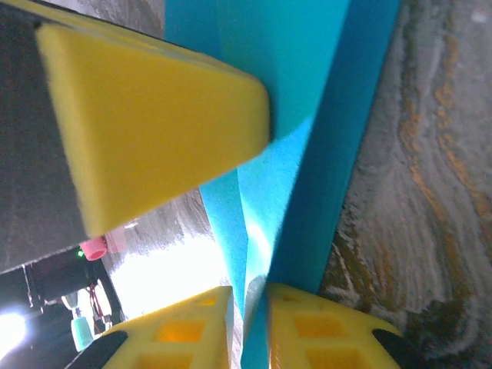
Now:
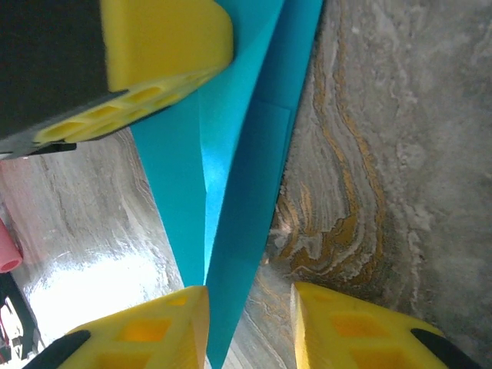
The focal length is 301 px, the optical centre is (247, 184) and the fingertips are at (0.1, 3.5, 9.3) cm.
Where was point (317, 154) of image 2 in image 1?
[402, 206]
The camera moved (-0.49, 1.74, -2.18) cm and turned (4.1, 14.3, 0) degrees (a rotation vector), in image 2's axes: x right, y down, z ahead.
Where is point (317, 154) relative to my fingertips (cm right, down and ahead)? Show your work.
Same point in image 1: (402, 206)
Lens distortion: small
Corrected for the turn = (402, 206) rotated by (-4.1, -14.3, 0) degrees = (317, 225)
Shift in y = 225 - 154 = 71 px
Pixels from centre = 225 - 184 = 41 px
Depth = (focal length * move down - pixels from centre * move ahead) / shift = (301 * 1.74 - 41 * (-2.18)) / 71 = (523.74 - (-89.38)) / 71 = 613.12 / 71 = 8.6 cm
Right of the camera = (x - centre x) * depth / focal length = (317 - 247) * 8.6 / 301 = 2.0 cm
Down from the camera = (y - centre y) * depth / focal length = (154 - 184) * 8.6 / 301 = -0.9 cm
Offset = (right, down, depth) - fingertips = (2.0, -0.9, 8.6) - (0.1, 3.5, 9.3) = (1.9, -4.4, -0.7) cm
Would closing now pinch that exact spot? no
